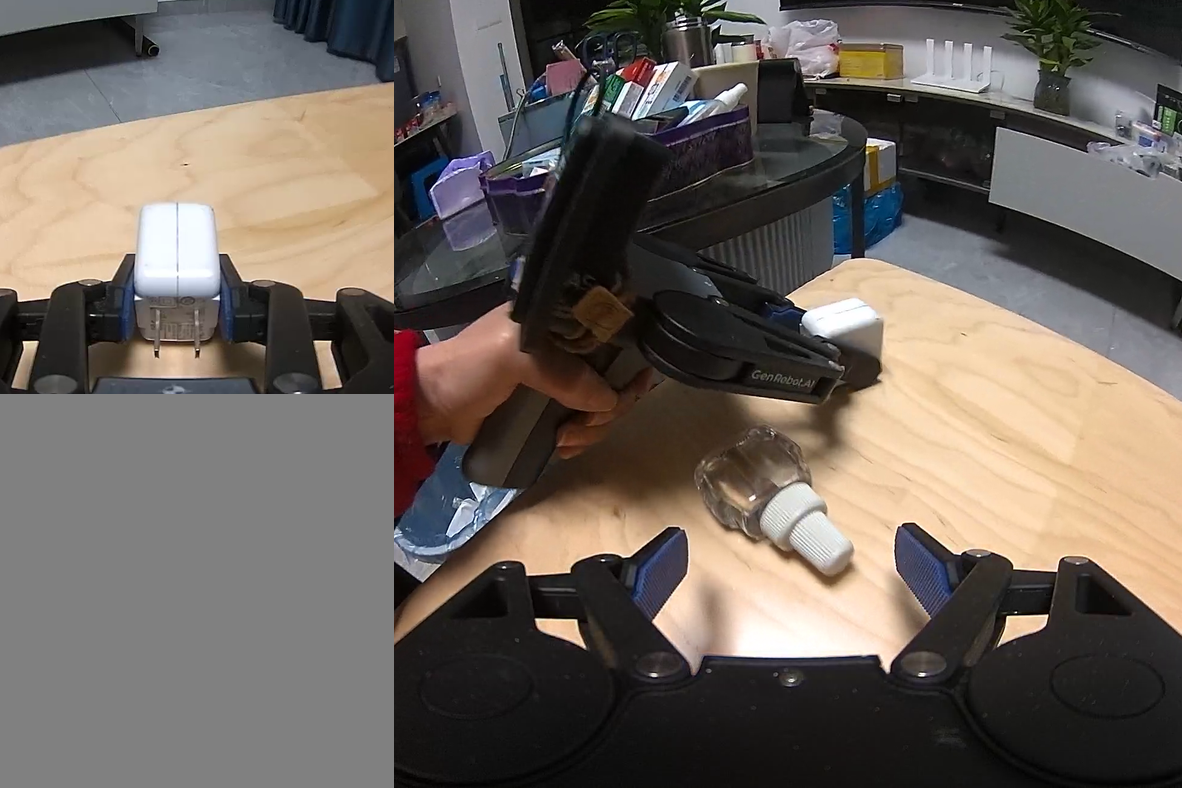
Prompt: does the pale wooden table at (288,170) exceed 5.1 inches in distance from the camera
Response: yes

Prompt: So how far away from us is point (57,167) in this picture? Tell me briefly.
Response: From where the picture was taken, point (57,167) is about 8.9 inches away.

Prompt: At what distance from the camera does point (33,47) appear? Tell me briefly.
Response: Point (33,47) lies at roughly 50.8 inches from the camera.

